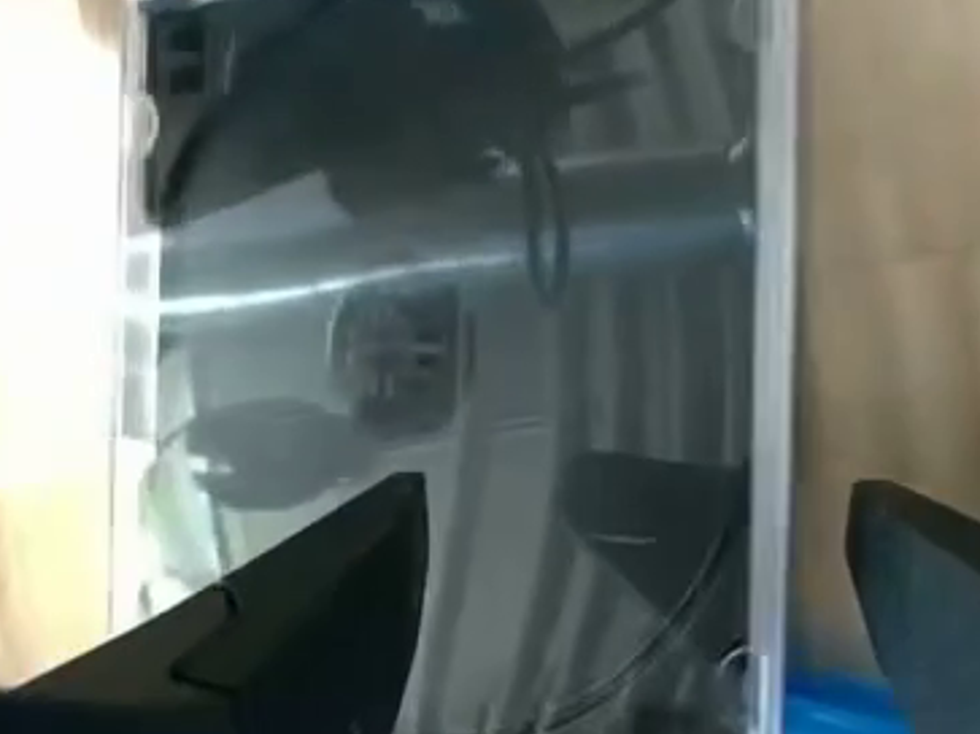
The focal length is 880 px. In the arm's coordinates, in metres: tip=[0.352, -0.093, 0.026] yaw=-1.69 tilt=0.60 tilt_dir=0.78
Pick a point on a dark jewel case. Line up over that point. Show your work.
Dark jewel case: pixel (476, 284)
Where the gripper would land: (722, 501)
Error right in the image ≈ -0.042 m
Error up in the image ≈ 0.035 m
Image right, in the arm's axes = (cos(yaw), sin(yaw)) = (cos(-1.69), sin(-1.69)) = (-0.119, -0.993)
Image up, in the arm's axes = (-sin(yaw), cos(yaw)) = (0.993, -0.119)
Move = error right × image right + error up × image up = -0.042 × (-0.119, -0.993) + 0.035 × (0.993, -0.119) = (0.040, 0.038) m
Target = tip + move = (0.352, -0.093) + (0.040, 0.038) = (0.392, -0.055) m
Distance to move = √(0.040² + 0.038²) = 0.055 m
Lined up to begin with (within 0.02 m)? 0.055 ≥ 0.02, so no
